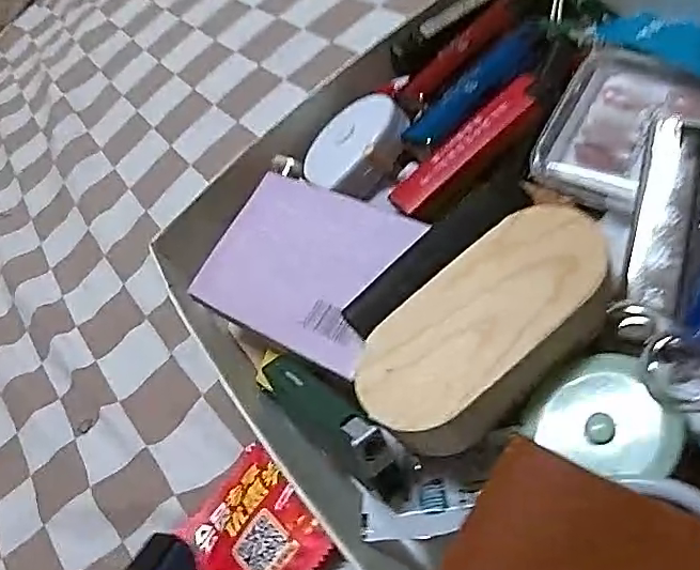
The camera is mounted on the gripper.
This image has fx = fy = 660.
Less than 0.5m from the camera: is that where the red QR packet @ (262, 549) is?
Yes
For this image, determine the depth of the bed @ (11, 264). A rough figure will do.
Depth: 0.46m.
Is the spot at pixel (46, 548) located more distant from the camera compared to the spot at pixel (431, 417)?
Yes
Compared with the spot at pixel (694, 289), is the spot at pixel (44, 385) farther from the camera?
Yes
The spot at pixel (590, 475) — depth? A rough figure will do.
I'd say 0.15m.
